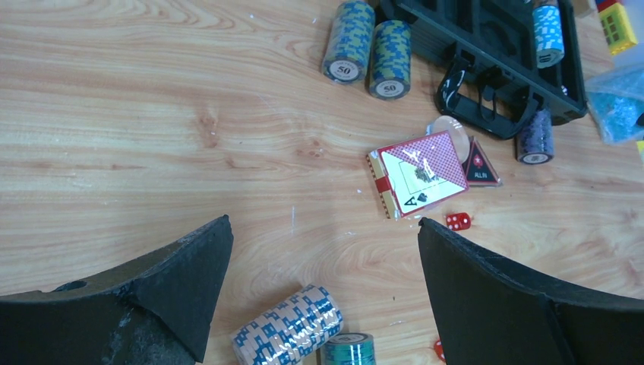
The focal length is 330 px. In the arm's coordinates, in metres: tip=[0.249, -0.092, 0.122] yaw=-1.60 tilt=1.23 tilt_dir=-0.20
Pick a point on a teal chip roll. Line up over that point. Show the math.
Teal chip roll: pixel (345, 64)
Going straight down, the gripper lands at: (258, 249)
Offset right in the image ≈ 0.057 m
Offset up in the image ≈ 0.164 m
Image right, in the arm's axes = (cos(yaw), sin(yaw)) = (cos(-1.60), sin(-1.60)) = (-0.029, -1.000)
Image up, in the arm's axes = (-sin(yaw), cos(yaw)) = (1.000, -0.029)
Move = offset right * image right + offset up * image up = 0.057 * (-0.029, -1.000) + 0.164 * (1.000, -0.029) = (0.162, -0.062) m
Goal = tip + move = (0.249, -0.092) + (0.162, -0.062) = (0.411, -0.154) m
Distance to move = sqrt(0.162^2 + (-0.062)^2) = 0.173 m
Lined up before moving (within 0.02 m)? 0.173 >= 0.02, so no
